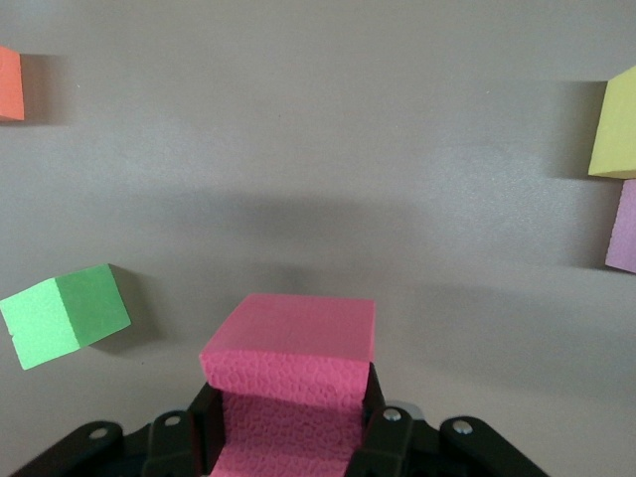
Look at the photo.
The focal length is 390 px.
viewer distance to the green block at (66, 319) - 29.3cm
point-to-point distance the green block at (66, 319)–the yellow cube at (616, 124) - 40.4cm
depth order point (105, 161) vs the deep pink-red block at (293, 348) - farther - point (105, 161)
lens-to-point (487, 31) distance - 26.6cm
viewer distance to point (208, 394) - 13.1cm
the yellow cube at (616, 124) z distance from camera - 23.3cm
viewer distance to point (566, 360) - 27.6cm
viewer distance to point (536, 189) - 26.9cm
